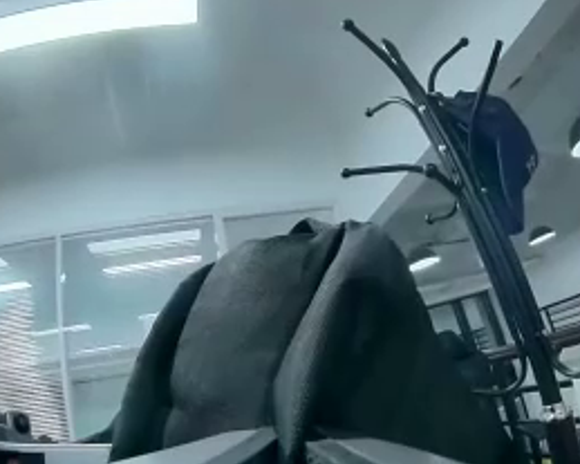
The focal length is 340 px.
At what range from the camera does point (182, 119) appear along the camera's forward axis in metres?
2.40

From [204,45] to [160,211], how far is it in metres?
1.17

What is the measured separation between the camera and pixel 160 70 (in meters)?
2.15

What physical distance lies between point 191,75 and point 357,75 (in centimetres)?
118.8

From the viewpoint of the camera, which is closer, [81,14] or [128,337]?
[81,14]

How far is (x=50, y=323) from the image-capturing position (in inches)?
70.67

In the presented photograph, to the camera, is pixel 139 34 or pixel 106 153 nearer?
pixel 139 34

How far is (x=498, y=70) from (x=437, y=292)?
4.39 meters

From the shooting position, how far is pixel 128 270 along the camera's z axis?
2082mm

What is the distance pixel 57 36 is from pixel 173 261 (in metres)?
1.46

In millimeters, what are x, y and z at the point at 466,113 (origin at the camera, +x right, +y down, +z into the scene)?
(280, -193, 495)

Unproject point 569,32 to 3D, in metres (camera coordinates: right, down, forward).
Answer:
(2.397, -1.790, 2.238)

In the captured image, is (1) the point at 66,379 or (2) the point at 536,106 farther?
(2) the point at 536,106

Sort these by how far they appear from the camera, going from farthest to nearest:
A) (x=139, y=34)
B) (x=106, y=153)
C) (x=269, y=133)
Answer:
(x=269, y=133) → (x=106, y=153) → (x=139, y=34)

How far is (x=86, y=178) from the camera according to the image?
7.167 ft

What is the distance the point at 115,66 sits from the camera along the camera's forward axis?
2.02 m

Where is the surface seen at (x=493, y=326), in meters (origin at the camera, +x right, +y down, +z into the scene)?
(3.623, 1.617, 5.313)

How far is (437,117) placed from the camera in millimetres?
530

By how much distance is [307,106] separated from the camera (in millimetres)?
2712

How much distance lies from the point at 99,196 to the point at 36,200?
45.2 centimetres

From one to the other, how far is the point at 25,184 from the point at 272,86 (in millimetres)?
1929

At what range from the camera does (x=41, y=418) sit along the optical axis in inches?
62.51

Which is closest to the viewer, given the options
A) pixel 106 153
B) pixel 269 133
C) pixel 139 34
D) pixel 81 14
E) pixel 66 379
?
pixel 81 14
